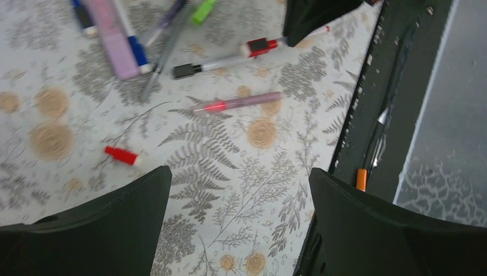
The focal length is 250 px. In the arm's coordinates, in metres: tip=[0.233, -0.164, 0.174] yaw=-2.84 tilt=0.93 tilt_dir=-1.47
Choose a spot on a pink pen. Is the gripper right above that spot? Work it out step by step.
Pink pen: pixel (127, 72)
Spot straight below the gripper: (208, 159)
Gap right in the image ≈ -0.090 m
Gap up in the image ≈ 0.095 m
Image right, in the arm's axes = (cos(yaw), sin(yaw)) = (cos(-2.84), sin(-2.84)) = (-0.955, -0.297)
Image up, in the arm's axes = (-sin(yaw), cos(yaw)) = (0.297, -0.955)
Move = gap right * image right + gap up * image up = -0.090 * (-0.955, -0.297) + 0.095 * (0.297, -0.955) = (0.114, -0.064) m
New position = tip + move = (0.233, -0.164) + (0.114, -0.064) = (0.347, -0.228) m
Length of the move = sqrt(0.114^2 + (-0.064)^2) = 0.131 m
Lined up (within 0.02 m)? 0.131 >= 0.02, so no
